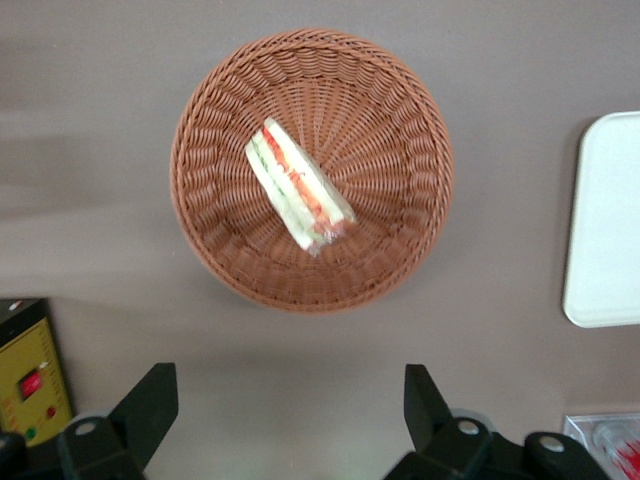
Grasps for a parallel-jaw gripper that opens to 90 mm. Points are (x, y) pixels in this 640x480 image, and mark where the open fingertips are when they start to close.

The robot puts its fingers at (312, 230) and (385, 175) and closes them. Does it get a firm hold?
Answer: No

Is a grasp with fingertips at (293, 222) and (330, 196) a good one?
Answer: No

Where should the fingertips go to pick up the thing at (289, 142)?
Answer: [[278, 232], [346, 185]]

